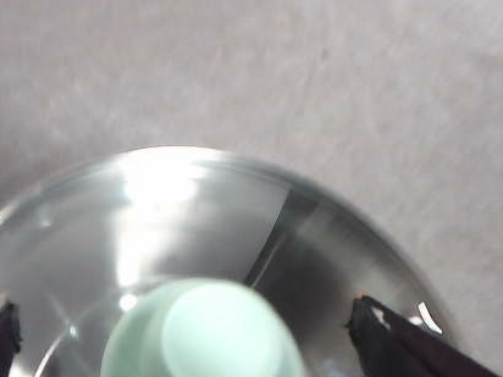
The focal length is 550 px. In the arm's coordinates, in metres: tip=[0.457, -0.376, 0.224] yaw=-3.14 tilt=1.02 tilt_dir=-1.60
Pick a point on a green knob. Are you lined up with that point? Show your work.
Green knob: at (204, 372)
Where the gripper would land if it went straight down: (190, 316)
Gap right in the picture: about 0.003 m
Gap up in the picture: about -0.013 m
Picture right, in the arm's axes = (cos(yaw), sin(yaw)) = (cos(-3.14), sin(-3.14)) = (-1.000, -0.002)
Picture up, in the arm's axes = (-sin(yaw), cos(yaw)) = (0.002, -1.000)
Move = gap right * picture right + gap up * picture up = 0.003 * (-1.000, -0.002) + (-0.013) * (0.002, -1.000) = (-0.003, 0.013) m
Target = tip + move = (0.457, -0.376) + (-0.003, 0.013) = (0.454, -0.363) m
Length of the move = sqrt((-0.003)^2 + 0.013^2) = 0.013 m
Lined up (within 0.02 m)? 0.013 < 0.02, so yes
